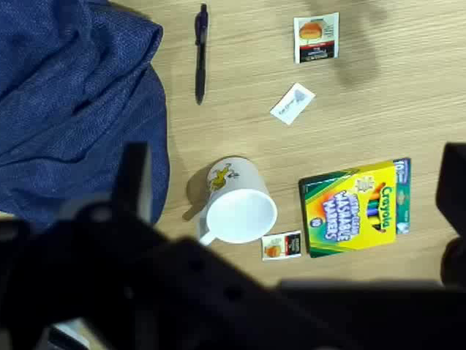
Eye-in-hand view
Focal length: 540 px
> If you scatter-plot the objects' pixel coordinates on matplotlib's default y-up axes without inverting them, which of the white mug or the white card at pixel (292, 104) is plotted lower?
the white card
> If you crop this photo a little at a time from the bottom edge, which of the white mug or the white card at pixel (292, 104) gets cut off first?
the white mug
